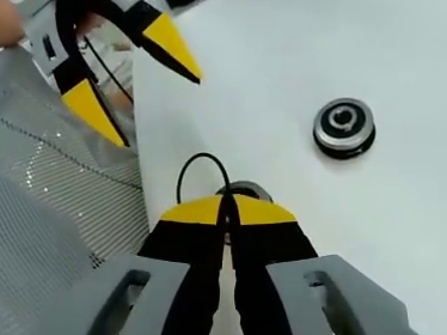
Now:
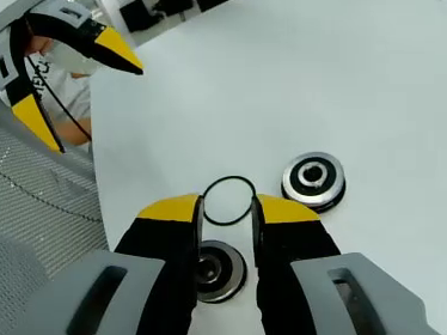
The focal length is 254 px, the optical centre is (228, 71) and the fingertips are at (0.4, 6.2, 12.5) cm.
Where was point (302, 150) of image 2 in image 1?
[333, 97]
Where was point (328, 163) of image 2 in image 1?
[357, 108]
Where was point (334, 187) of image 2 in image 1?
[363, 130]
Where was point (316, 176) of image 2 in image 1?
[346, 119]
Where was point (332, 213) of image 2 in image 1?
[360, 160]
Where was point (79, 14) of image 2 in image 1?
out of view
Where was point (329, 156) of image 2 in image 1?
[358, 101]
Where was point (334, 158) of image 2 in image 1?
[363, 104]
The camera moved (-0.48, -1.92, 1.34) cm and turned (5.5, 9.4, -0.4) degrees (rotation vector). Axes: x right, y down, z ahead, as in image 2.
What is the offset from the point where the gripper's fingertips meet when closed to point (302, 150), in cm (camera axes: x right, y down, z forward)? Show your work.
Same point in image 1: (333, 97)
Lens distortion: too large to triangulate
Depth by eye ≈ 18.9 cm
Right of the camera ≈ 5.9 cm
Down from the camera ≈ 6.2 cm
From the fingertips = (right, down, depth) − fingertips = (5.9, 6.2, 18.9) − (0.4, 6.2, 12.5) = (5.5, 0.0, 6.4) cm
Between the fingers? no
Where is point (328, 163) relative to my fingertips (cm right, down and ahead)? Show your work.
Same point in image 1: (357, 108)
Lens distortion: too large to triangulate
Depth by eye ≈ 15.1 cm
Right of the camera ≈ 6.6 cm
Down from the camera ≈ 6.0 cm
From the fingertips = (right, down, depth) − fingertips = (6.6, 6.0, 15.1) − (0.4, 6.2, 12.5) = (6.2, -0.2, 2.6) cm
Between the fingers? no
